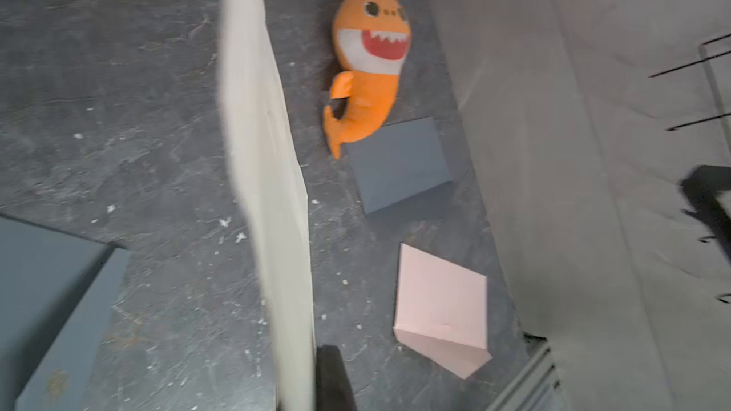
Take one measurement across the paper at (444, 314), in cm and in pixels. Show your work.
True span ≈ 14.8 cm
Edges: (440, 365), (449, 262)
Apparent span = √((449 - 440)² + (365 - 262)²) = 103 px
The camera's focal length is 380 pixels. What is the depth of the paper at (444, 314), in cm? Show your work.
Distance from the camera = focal length · true span / apparent span = 380 · 14.8 / 103 = 54.6 cm
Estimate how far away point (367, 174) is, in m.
0.562
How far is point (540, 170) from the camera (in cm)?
72.6
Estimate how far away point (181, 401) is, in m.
0.358
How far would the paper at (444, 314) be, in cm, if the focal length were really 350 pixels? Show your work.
Distance from the camera = focal length · true span / apparent span = 350 · 14.8 / 103 = 50.3 cm
